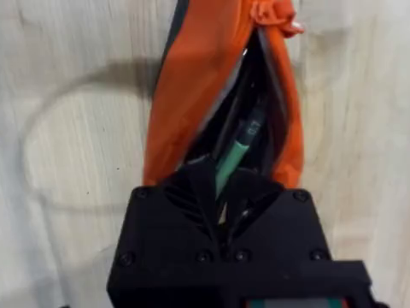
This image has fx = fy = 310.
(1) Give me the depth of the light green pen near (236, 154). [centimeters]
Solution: 19.5
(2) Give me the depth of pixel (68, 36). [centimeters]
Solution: 23.6
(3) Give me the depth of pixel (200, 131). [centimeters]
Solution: 19.1
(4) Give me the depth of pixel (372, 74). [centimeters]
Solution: 26.9
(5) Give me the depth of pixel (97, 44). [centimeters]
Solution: 24.0
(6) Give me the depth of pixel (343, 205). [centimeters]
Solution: 30.8
